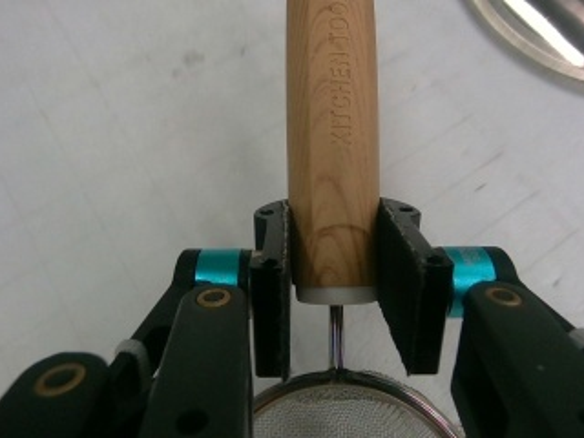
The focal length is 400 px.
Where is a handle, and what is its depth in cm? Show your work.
Pixel: (331, 24)
Edge pixels: (289, 153), (377, 151)
Apparent size = √((377 − 289)² + (153 − 151)²) = 88 px
True size ≈ 2.2 cm
Distance from the camera = focal length × true size / apparent size = 400 × 2.2 / 88 = 10.0 cm
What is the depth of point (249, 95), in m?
0.162
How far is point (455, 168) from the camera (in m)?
0.152
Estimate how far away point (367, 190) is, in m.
0.096
